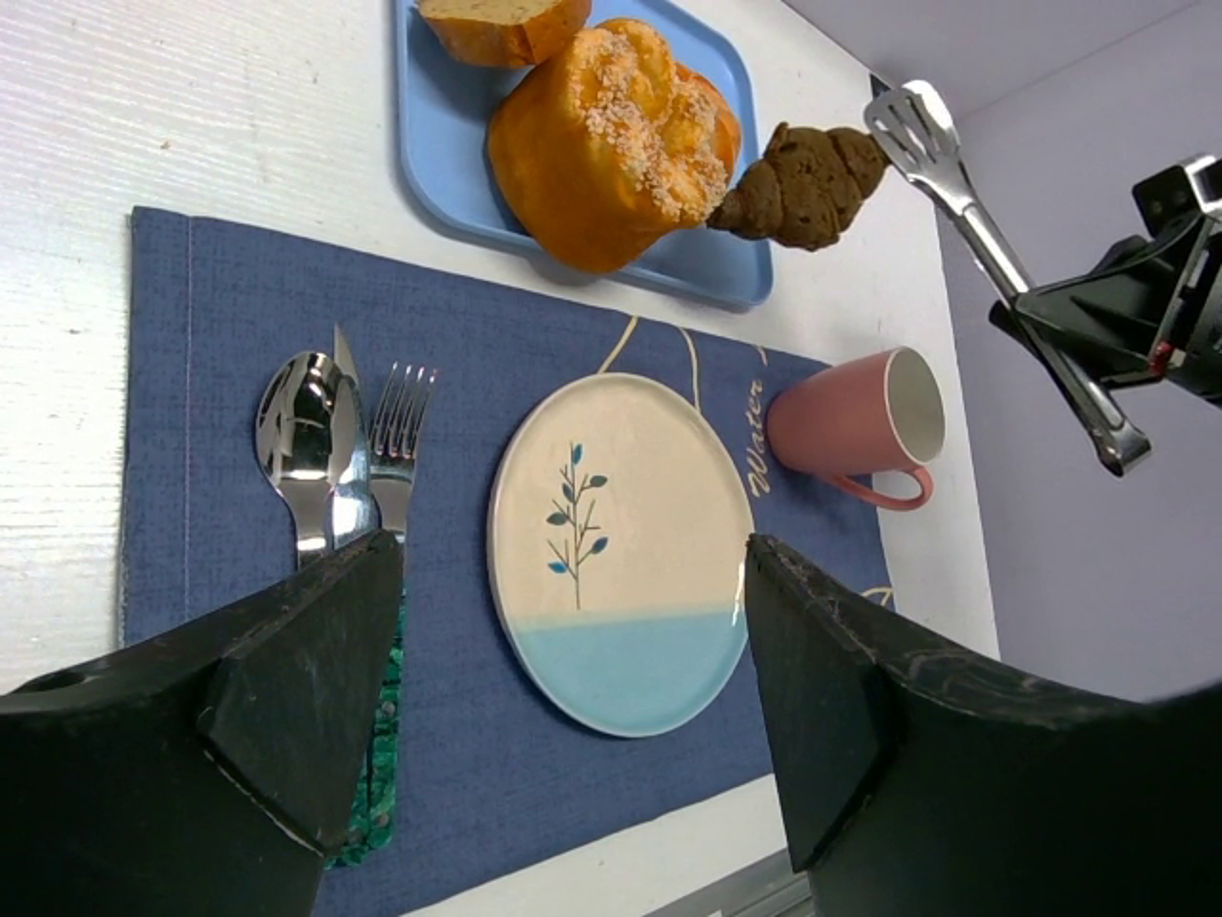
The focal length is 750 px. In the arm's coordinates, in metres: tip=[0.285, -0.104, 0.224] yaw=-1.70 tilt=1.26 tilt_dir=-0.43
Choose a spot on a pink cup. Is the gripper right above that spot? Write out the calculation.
Pink cup: pixel (867, 415)
Spot straight below the gripper: (239, 606)
Offset right in the image ≈ 0.342 m
Offset up in the image ≈ 0.135 m
Image right, in the arm's axes = (cos(yaw), sin(yaw)) = (cos(-1.70), sin(-1.70)) = (-0.129, -0.992)
Image up, in the arm's axes = (-sin(yaw), cos(yaw)) = (0.992, -0.129)
Move = offset right * image right + offset up * image up = 0.342 * (-0.129, -0.992) + 0.135 * (0.992, -0.129) = (0.090, -0.357) m
New position = tip + move = (0.285, -0.104) + (0.090, -0.357) = (0.375, -0.461) m
Length of the move = sqrt(0.090^2 + (-0.357)^2) = 0.368 m
Lined up (within 0.02 m)? 0.368 >= 0.02, so no
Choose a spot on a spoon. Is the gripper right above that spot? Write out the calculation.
Spoon: pixel (302, 438)
Spot straight below the gripper: (239, 606)
Offset right in the image ≈ 0.011 m
Offset up in the image ≈ 0.068 m
Image right, in the arm's axes = (cos(yaw), sin(yaw)) = (cos(-1.70), sin(-1.70)) = (-0.129, -0.992)
Image up, in the arm's axes = (-sin(yaw), cos(yaw)) = (0.992, -0.129)
Move = offset right * image right + offset up * image up = 0.011 * (-0.129, -0.992) + 0.068 * (0.992, -0.129) = (0.066, -0.020) m
New position = tip + move = (0.285, -0.104) + (0.066, -0.020) = (0.351, -0.124) m
Length of the move = sqrt(0.066^2 + (-0.020)^2) = 0.069 m
Lined up (within 0.02 m)? 0.069 >= 0.02, so no
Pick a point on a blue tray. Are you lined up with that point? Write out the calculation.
Blue tray: pixel (447, 96)
Spot straight below the gripper: (239, 606)
Offset right in the image ≈ 0.072 m
Offset up in the image ≈ 0.278 m
Image right, in the arm's axes = (cos(yaw), sin(yaw)) = (cos(-1.70), sin(-1.70)) = (-0.129, -0.992)
Image up, in the arm's axes = (-sin(yaw), cos(yaw)) = (0.992, -0.129)
Move = offset right * image right + offset up * image up = 0.072 * (-0.129, -0.992) + 0.278 * (0.992, -0.129) = (0.266, -0.107) m
New position = tip + move = (0.285, -0.104) + (0.266, -0.107) = (0.551, -0.211) m
Length of the move = sqrt(0.266^2 + (-0.107)^2) = 0.287 m
Lined up (within 0.02 m)? 0.287 >= 0.02, so no
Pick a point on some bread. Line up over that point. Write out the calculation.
Bread: pixel (613, 144)
Spot straight below the gripper: (239, 606)
Offset right in the image ≈ 0.116 m
Offset up in the image ≈ 0.220 m
Image right, in the arm's axes = (cos(yaw), sin(yaw)) = (cos(-1.70), sin(-1.70)) = (-0.129, -0.992)
Image up, in the arm's axes = (-sin(yaw), cos(yaw)) = (0.992, -0.129)
Move = offset right * image right + offset up * image up = 0.116 * (-0.129, -0.992) + 0.220 * (0.992, -0.129) = (0.203, -0.143) m
New position = tip + move = (0.285, -0.104) + (0.203, -0.143) = (0.488, -0.247) m
Length of the move = sqrt(0.203^2 + (-0.143)^2) = 0.248 m
Lined up before the move (within 0.02 m)? 0.248 >= 0.02, so no
